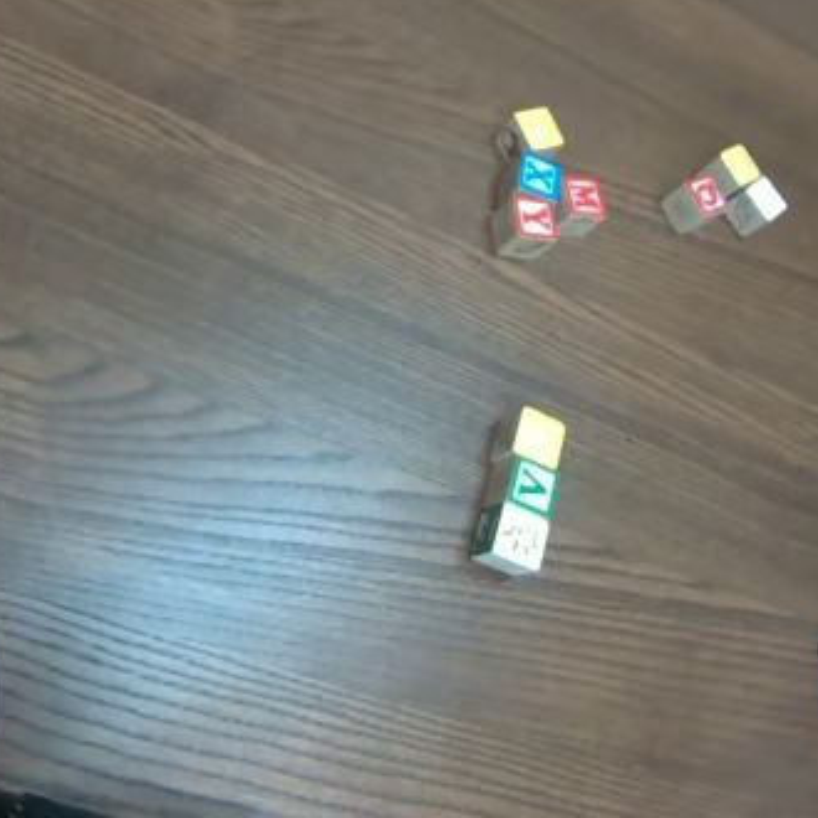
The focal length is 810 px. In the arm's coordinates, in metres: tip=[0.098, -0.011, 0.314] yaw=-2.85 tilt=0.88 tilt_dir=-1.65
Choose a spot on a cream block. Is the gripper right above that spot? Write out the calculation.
Cream block: pixel (511, 539)
Where the gripper would land: (121, 658)
Gap right in the picture ≈ 0.195 m
Gap up in the picture ≈ 0.064 m
Picture right, in the arm's axes = (cos(yaw), sin(yaw)) = (cos(-2.85), sin(-2.85)) = (-0.958, -0.287)
Picture up, in the arm's axes = (-sin(yaw), cos(yaw)) = (0.287, -0.958)
Move = gap right × picture right + gap up × picture up = 0.195 × (-0.958, -0.287) + 0.064 × (0.287, -0.958) = (-0.168, -0.117) m
Goal = tip + move = (0.098, -0.011) + (-0.168, -0.117) = (-0.070, -0.128) m
Length of the move = √((-0.168)² + (-0.117)²) = 0.205 m
Lined up (within 0.02 m)? 0.205 ≥ 0.02, so no
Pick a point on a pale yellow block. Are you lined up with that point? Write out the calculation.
Pale yellow block: pixel (539, 437)
Where the gripper would land: (121, 658)
Gap right in the picture ≈ 0.214 m
Gap up in the picture ≈ 0.124 m
Picture right, in the arm's axes = (cos(yaw), sin(yaw)) = (cos(-2.85), sin(-2.85)) = (-0.958, -0.287)
Picture up, in the arm's axes = (-sin(yaw), cos(yaw)) = (0.287, -0.958)
Move = gap right × picture right + gap up × picture up = 0.214 × (-0.958, -0.287) + 0.124 × (0.287, -0.958) = (-0.169, -0.180) m
Goal = tip + move = (0.098, -0.011) + (-0.169, -0.180) = (-0.071, -0.191) m
Length of the move = √((-0.169)² + (-0.180)²) = 0.247 m
Lined up (within 0.02 m)? 0.247 ≥ 0.02, so no
